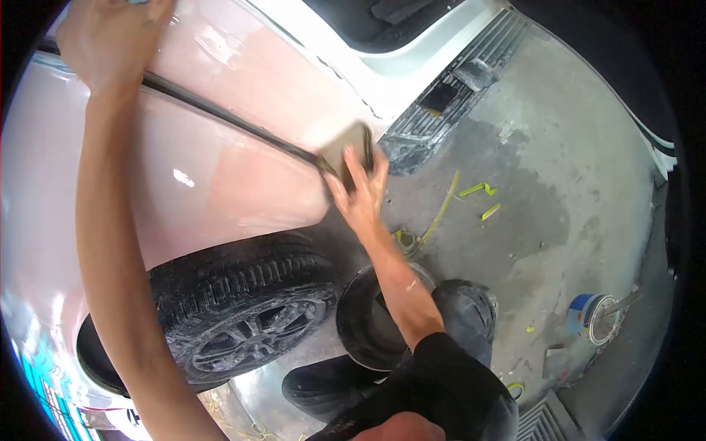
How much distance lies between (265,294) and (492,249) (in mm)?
755

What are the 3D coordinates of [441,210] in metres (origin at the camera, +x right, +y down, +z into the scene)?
(0.403, -0.046, 0.804)

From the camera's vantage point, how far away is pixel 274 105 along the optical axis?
0.23 metres

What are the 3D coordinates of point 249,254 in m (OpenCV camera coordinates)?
(-0.197, 0.071, 0.477)

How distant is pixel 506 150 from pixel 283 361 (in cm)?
146.8

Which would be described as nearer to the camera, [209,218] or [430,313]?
[209,218]

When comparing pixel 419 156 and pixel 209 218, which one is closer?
pixel 209 218

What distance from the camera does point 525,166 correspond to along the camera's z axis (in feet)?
2.13

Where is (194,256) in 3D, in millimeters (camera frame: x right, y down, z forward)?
(-313, 75, 423)

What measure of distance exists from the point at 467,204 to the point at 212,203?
82.7 centimetres

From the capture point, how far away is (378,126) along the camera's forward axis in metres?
0.39

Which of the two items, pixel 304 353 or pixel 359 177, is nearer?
pixel 359 177

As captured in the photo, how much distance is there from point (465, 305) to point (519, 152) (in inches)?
28.98

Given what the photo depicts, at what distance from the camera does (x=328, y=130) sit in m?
0.29

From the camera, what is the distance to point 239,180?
0.25 metres

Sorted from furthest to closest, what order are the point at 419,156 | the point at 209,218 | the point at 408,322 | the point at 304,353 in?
the point at 304,353 → the point at 419,156 → the point at 408,322 → the point at 209,218

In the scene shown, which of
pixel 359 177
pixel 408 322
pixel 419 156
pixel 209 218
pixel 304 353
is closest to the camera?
pixel 209 218

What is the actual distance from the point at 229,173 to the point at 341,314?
0.49 metres

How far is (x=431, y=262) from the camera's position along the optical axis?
30.51 inches

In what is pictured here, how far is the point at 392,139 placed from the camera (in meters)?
0.54

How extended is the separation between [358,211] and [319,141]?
0.13 metres

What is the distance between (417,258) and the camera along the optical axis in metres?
0.80

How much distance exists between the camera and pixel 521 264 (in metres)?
0.60
